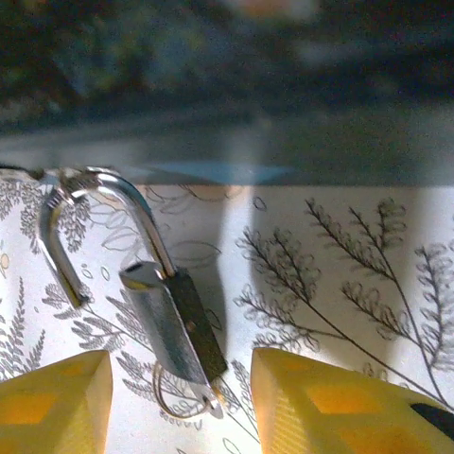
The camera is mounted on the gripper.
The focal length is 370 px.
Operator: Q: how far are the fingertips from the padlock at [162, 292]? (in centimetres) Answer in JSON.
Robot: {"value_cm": 2}
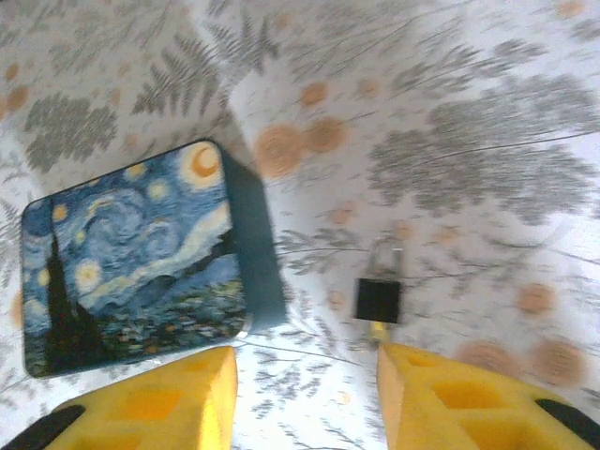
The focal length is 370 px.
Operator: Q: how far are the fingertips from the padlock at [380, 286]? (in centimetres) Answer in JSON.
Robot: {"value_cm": 17}
